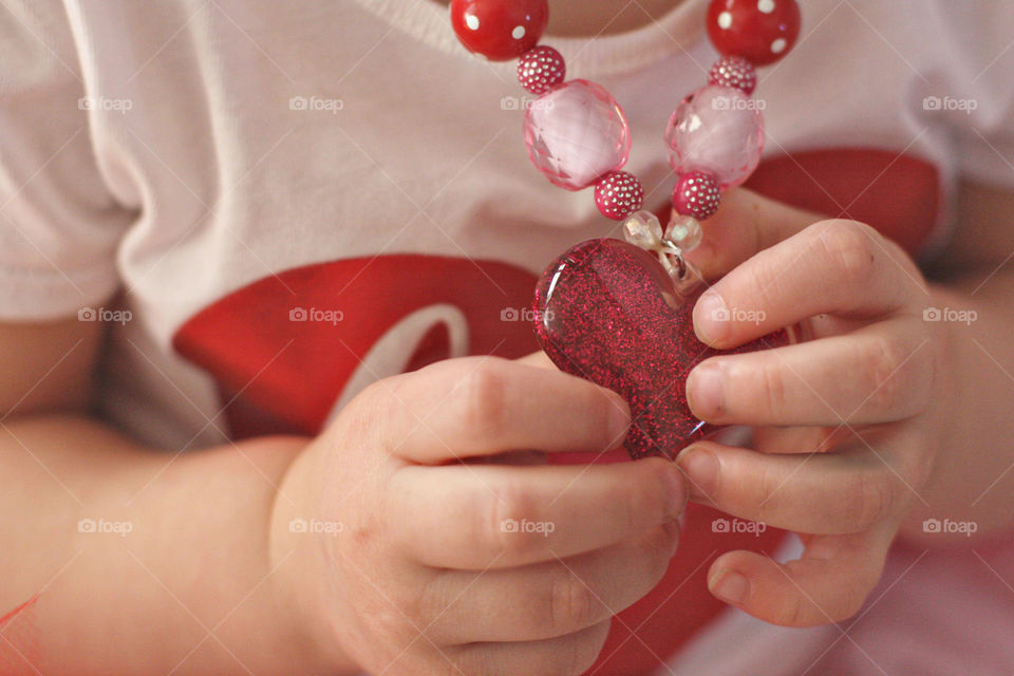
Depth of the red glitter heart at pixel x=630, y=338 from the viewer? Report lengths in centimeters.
14.8 cm
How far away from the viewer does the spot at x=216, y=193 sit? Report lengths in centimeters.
19.1 cm
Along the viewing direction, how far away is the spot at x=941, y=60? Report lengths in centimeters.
19.3 cm
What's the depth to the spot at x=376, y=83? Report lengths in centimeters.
18.5 cm
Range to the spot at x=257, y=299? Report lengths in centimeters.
19.8 cm
